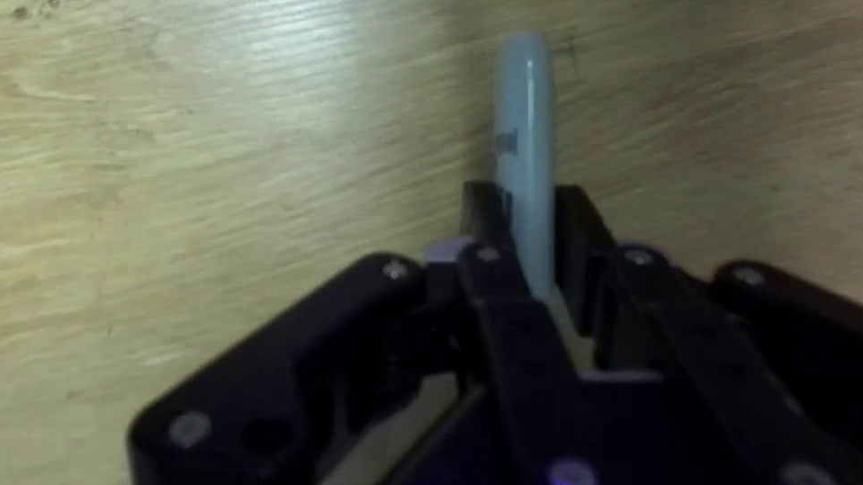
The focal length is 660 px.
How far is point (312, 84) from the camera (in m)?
0.241
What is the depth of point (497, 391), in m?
0.084
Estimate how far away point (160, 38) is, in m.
0.236
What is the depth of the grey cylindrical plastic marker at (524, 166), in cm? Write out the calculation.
Physical span ≈ 1.5 cm
Opposite edges: (496, 166), (553, 166)
Span in pixels = 553 − 496 = 57 px
Distance = focal length × physical span ÷ span in pixels = 660 × 1.5 ÷ 57 = 17.4 cm
